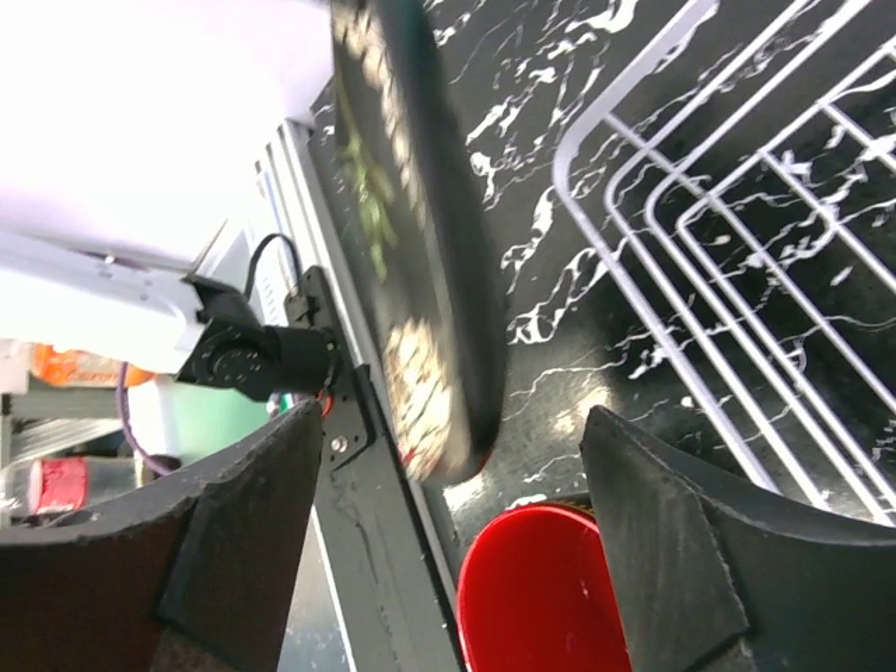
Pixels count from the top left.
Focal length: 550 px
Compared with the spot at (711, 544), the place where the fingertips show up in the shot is higher.
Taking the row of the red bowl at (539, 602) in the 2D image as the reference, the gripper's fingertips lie above it.
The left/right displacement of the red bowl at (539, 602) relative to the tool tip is 1.8 inches to the right.
